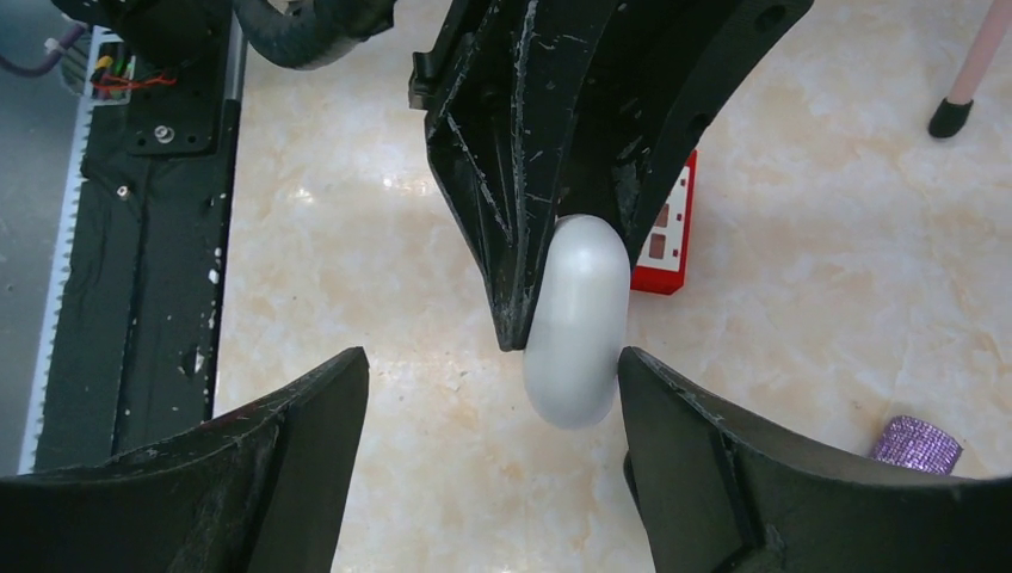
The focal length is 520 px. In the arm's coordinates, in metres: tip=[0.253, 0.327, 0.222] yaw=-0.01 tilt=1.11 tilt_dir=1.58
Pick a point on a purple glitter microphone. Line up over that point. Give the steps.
Purple glitter microphone: at (915, 447)
Where the gripper would land: (506, 392)
Gap right in the picture: about 0.242 m
Gap up in the picture: about -0.033 m
Picture right, in the arm's axes = (cos(yaw), sin(yaw)) = (cos(-0.01), sin(-0.01)) = (1.000, -0.010)
Picture up, in the arm's axes = (-sin(yaw), cos(yaw)) = (0.010, 1.000)
Move = gap right * picture right + gap up * picture up = 0.242 * (1.000, -0.010) + (-0.033) * (0.010, 1.000) = (0.242, -0.035) m
Target = tip + move = (0.253, 0.327) + (0.242, -0.035) = (0.495, 0.292) m
Distance to move = sqrt(0.242^2 + (-0.035)^2) = 0.245 m
Lined up before the move (within 0.02 m)? 0.245 >= 0.02, so no
